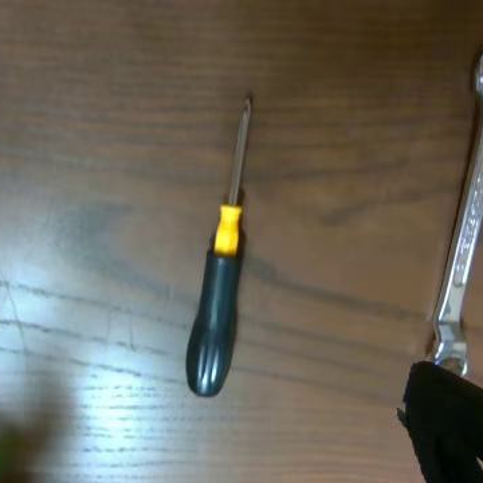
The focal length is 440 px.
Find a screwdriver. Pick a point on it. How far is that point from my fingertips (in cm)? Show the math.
Where the fingertips would meet: at (190, 399), depth ~ 9.5 cm
Screwdriver: at (212, 336), depth ~ 21.8 cm
Ahead = object depth - fingertip depth = 21.8 - 9.5 = 12.3 cm
Right of the fingertips ~ 1.1 cm
Down from the fingertips ~ 1.4 cm
Distance = sqrt(ahead**2 + right**2 + down**2) = sqrt(12.3**2 + 1.1**2 + 1.4**2) = 12.4 cm
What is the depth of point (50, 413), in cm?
24.7
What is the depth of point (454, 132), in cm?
21.1
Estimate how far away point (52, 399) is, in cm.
24.5
